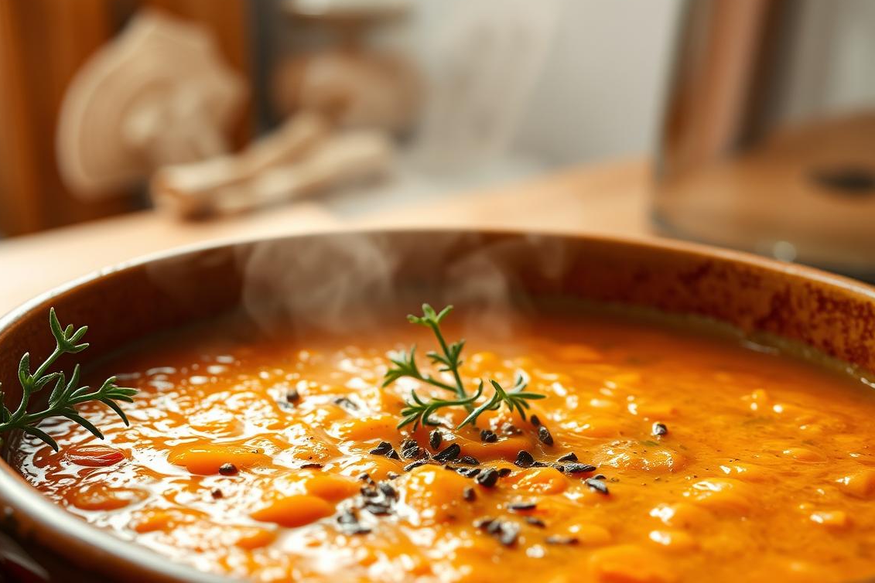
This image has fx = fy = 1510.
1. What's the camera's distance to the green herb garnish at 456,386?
37.2 centimeters
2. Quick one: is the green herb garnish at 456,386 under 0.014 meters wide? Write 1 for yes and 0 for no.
0
